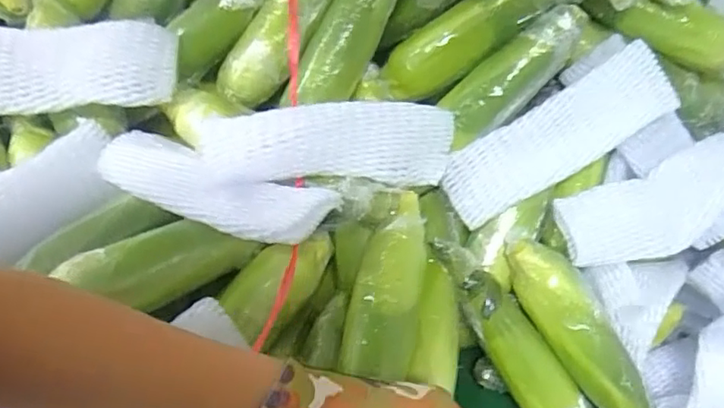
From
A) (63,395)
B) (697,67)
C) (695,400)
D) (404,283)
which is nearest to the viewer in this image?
(63,395)

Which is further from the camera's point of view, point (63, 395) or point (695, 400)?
point (695, 400)

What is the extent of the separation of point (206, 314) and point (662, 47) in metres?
0.502

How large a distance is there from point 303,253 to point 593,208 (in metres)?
0.251

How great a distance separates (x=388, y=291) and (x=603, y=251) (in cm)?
18.9

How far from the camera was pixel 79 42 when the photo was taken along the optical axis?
0.503m

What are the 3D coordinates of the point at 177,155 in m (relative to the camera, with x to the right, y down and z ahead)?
(-0.150, -0.040, 0.488)

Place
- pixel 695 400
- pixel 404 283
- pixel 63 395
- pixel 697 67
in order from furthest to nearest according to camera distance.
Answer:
pixel 697 67 → pixel 695 400 → pixel 404 283 → pixel 63 395

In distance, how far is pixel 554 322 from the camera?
0.480 m

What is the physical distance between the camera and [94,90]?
497mm

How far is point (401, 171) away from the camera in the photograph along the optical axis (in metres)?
0.486

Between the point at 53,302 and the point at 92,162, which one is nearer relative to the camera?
the point at 53,302

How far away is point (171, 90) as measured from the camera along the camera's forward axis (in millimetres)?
507

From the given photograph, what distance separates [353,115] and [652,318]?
330 mm

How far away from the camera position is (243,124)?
1.440 ft

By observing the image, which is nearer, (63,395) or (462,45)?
(63,395)

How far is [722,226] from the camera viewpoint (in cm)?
50.5

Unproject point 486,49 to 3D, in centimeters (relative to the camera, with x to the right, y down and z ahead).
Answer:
(11.5, -14.1, 52.2)

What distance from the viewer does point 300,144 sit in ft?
1.477

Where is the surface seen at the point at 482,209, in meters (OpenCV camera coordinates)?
(0.107, 0.005, 0.505)

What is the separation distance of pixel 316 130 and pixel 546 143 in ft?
0.685

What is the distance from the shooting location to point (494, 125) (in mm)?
517

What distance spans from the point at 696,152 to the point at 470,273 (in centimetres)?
23.3
